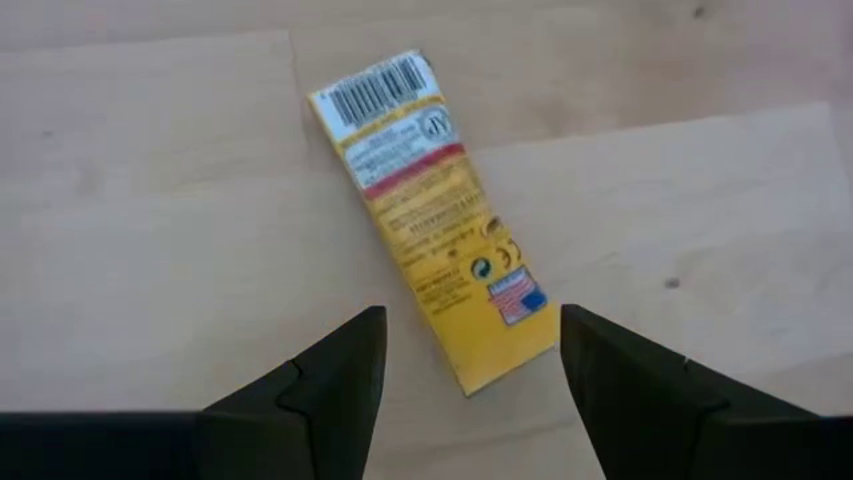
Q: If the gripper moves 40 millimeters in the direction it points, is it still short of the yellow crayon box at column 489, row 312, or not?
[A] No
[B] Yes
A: A
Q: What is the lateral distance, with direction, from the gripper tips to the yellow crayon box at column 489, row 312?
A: 8 millimeters right
